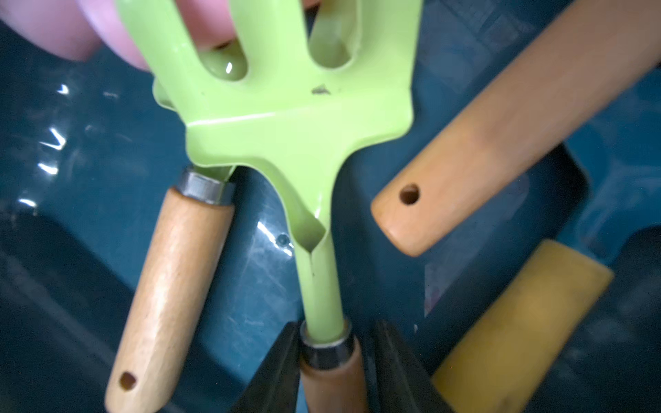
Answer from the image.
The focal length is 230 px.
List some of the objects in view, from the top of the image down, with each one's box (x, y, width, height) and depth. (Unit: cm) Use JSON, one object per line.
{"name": "wooden handle tool", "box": [371, 0, 290, 256], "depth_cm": 5.9}
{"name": "wooden handle tool", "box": [105, 188, 129, 225], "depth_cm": 7.6}
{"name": "wooden handle tool", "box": [300, 320, 69, 93], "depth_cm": 7.3}

